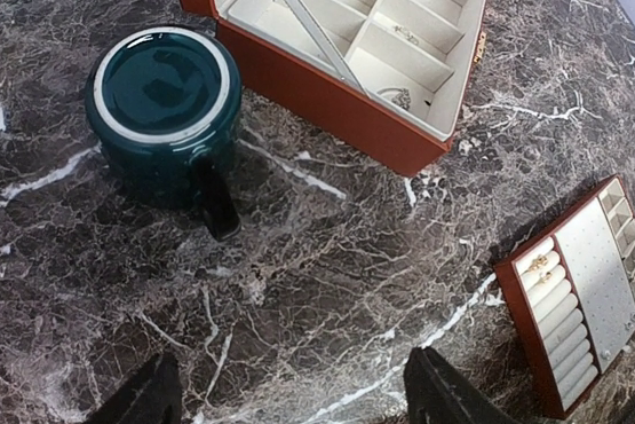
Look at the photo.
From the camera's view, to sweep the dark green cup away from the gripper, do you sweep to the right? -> no
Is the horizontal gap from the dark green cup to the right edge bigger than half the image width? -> yes
